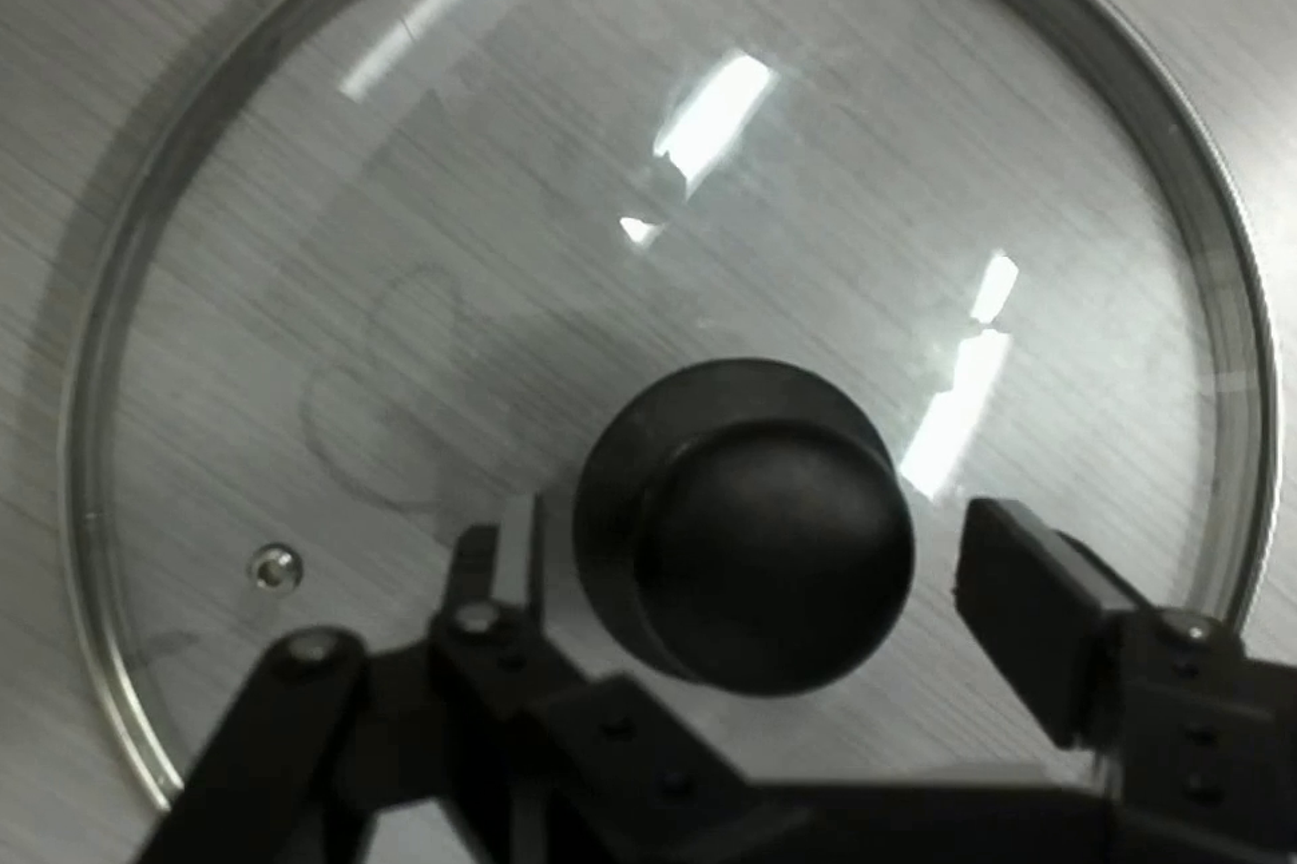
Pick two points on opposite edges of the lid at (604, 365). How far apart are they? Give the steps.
Actual span ≈ 25.8 cm
Opposite edges: (72, 380), (1267, 348)
Span in the image = √((1267 − 72)² + (380 − 348)²) = 1195 px
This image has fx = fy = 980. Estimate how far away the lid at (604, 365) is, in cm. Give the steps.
Depth = focal length × actual span ÷ span in the image = 980 × 25.8 ÷ 1195 = 21.2 cm
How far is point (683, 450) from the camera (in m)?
0.158
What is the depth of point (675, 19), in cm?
19.6
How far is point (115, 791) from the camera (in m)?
0.212
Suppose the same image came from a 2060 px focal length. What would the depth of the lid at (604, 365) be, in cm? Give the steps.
Depth = focal length × actual span ÷ span in the image = 2060 × 25.8 ÷ 1195 = 44.5 cm
